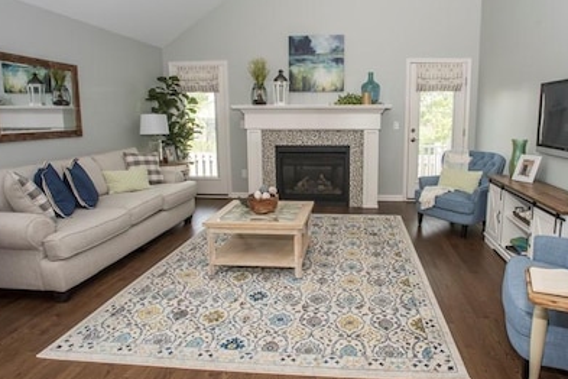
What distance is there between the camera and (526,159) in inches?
125

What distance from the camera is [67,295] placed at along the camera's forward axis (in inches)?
114

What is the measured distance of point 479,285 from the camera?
2.75 meters

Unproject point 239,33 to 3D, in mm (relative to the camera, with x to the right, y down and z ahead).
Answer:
(-641, -2359, 5356)

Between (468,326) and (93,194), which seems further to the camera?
(93,194)

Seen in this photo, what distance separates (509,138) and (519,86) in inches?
24.5

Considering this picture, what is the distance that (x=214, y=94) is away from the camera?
5.68 metres

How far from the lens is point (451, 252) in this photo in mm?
3395

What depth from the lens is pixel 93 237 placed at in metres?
2.95

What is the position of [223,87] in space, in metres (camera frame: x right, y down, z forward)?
(-0.90, -1.60, 5.59)

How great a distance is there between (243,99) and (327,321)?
13.1 feet

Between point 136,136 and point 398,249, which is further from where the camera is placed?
point 136,136

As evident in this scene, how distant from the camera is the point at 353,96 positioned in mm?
4896

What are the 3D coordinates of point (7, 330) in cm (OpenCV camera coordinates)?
(-171, 87, 256)

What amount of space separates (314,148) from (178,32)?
9.00ft

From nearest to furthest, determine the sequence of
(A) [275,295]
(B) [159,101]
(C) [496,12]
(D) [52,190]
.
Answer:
(A) [275,295] < (D) [52,190] < (C) [496,12] < (B) [159,101]

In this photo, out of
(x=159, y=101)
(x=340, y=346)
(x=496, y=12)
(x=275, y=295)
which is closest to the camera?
(x=340, y=346)

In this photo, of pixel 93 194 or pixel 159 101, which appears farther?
pixel 159 101

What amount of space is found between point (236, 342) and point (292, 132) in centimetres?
344

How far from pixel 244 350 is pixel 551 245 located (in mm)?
1898

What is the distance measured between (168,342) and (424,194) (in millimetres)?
2934

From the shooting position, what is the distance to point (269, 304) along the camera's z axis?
263 centimetres

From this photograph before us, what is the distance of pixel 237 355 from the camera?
84.3 inches
